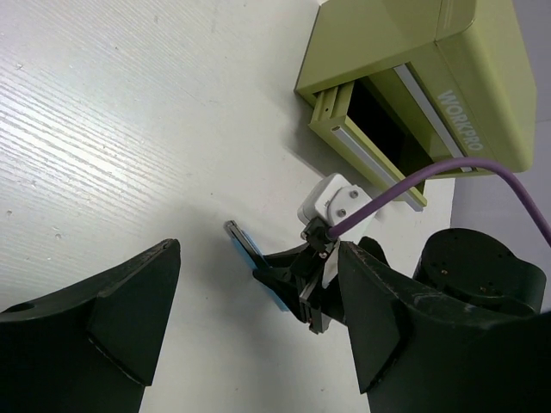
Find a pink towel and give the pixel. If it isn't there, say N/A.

N/A

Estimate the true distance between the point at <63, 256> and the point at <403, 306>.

25.8 cm

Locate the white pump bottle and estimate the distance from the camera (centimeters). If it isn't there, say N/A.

N/A

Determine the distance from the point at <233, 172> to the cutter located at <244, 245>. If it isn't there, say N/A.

8.0 cm

